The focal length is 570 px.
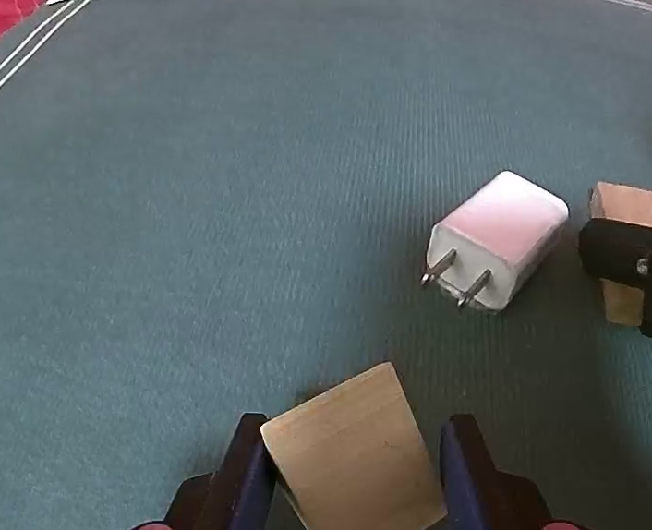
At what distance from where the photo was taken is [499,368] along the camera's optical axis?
159 mm

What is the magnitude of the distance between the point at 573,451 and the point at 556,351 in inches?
1.36

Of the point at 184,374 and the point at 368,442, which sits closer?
the point at 368,442

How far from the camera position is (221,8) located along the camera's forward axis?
0.347 metres

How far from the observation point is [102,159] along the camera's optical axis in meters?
0.229

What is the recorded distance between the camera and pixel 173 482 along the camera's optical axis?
13.3cm

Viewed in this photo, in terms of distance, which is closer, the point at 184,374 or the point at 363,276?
the point at 184,374

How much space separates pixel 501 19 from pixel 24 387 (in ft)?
1.142

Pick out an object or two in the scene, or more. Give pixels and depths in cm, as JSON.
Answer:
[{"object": "paler wooden block", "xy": [356, 482], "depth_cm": 10.6}, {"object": "green table", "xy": [138, 205], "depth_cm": 20.8}]

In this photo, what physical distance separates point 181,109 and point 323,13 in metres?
0.138

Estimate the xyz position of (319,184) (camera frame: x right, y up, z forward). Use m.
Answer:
(-0.002, 0.031, 0.217)

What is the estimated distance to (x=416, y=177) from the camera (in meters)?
0.221

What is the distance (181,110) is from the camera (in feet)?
0.838

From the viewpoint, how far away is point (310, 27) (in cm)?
32.4

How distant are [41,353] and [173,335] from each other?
0.044 meters

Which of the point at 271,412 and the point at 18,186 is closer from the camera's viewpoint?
the point at 271,412

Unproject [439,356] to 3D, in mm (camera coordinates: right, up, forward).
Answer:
(33, -27, 162)

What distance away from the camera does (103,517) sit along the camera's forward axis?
0.412ft
